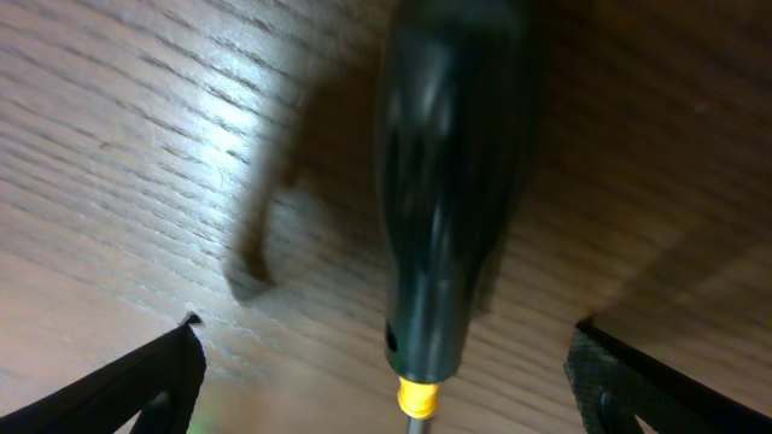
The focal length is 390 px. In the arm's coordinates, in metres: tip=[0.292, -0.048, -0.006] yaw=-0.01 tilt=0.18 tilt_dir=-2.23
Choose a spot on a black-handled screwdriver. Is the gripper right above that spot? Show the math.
Black-handled screwdriver: at (456, 101)
Where the gripper would land: (385, 333)
Error right in the picture ≈ 0.011 m
Error up in the picture ≈ 0.065 m
Picture right, in the arm's axes = (cos(yaw), sin(yaw)) = (cos(-0.01), sin(-0.01)) = (1.000, -0.010)
Picture up, in the arm's axes = (-sin(yaw), cos(yaw)) = (0.010, 1.000)
Move = error right × picture right + error up × picture up = 0.011 × (1.000, -0.010) + 0.065 × (0.010, 1.000) = (0.012, 0.065) m
Target = tip + move = (0.292, -0.048) + (0.012, 0.065) = (0.304, 0.017) m
Distance to move = √(0.012² + 0.065²) = 0.066 m
Lined up (within 0.02 m)? 0.066 ≥ 0.02, so no
